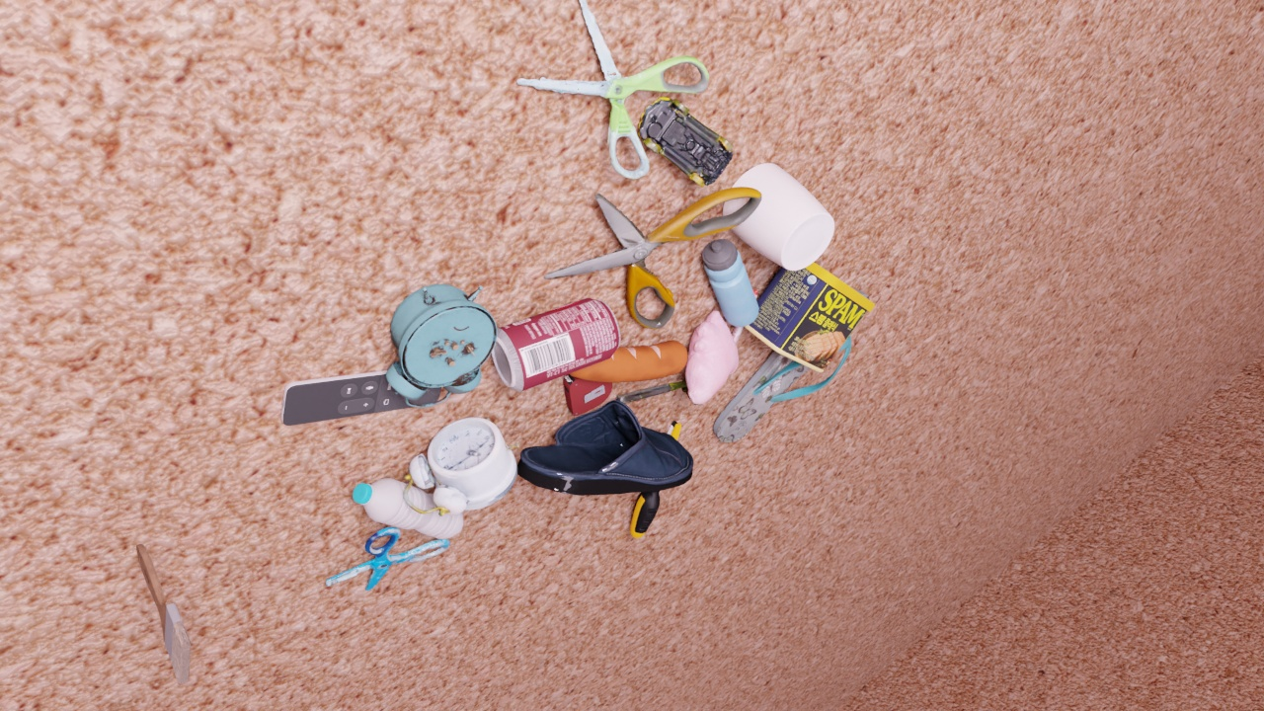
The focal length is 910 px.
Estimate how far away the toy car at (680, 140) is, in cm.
81.4
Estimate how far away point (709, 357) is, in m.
1.005
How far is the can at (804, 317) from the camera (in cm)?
106.2
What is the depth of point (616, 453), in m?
0.957
